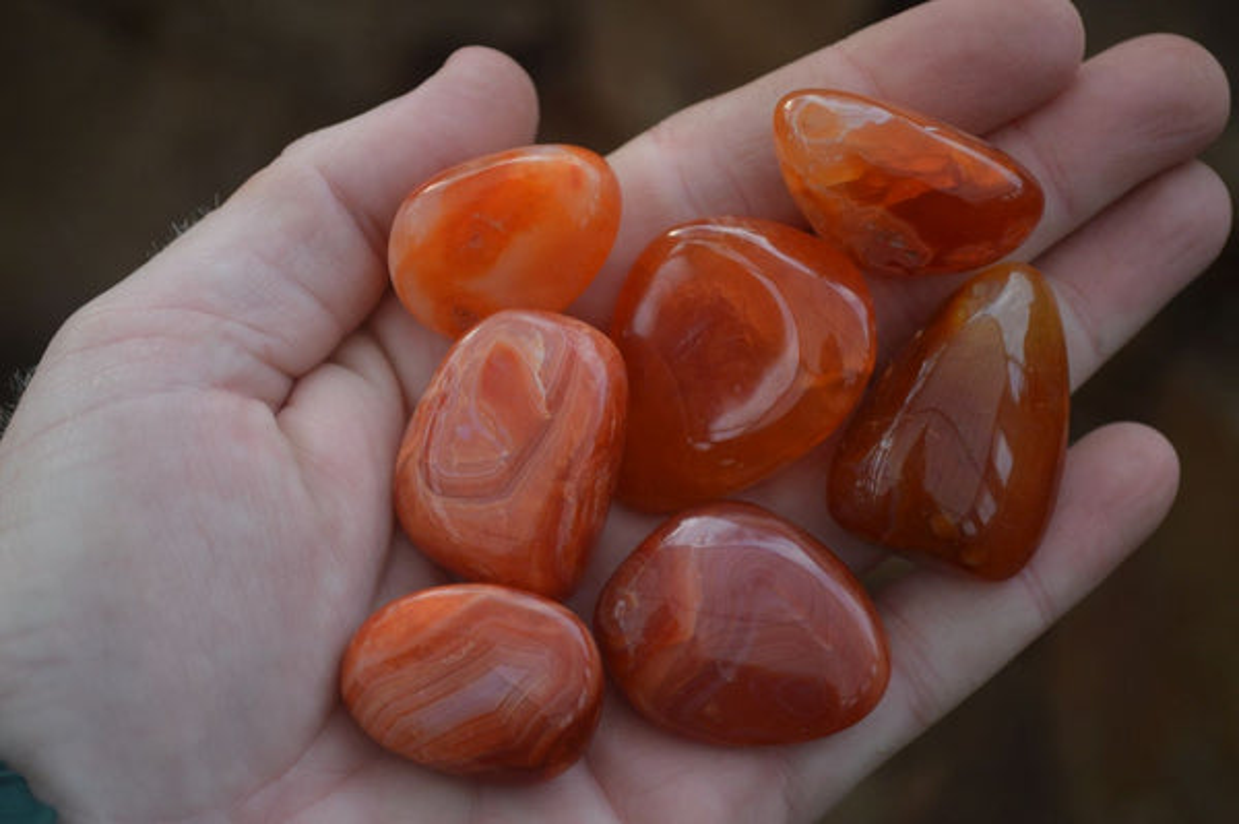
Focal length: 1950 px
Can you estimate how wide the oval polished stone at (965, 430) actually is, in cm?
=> roughly 2.6 cm
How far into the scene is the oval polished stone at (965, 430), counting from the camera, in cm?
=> roughly 24.8 cm
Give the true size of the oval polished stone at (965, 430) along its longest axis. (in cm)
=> roughly 3.9 cm
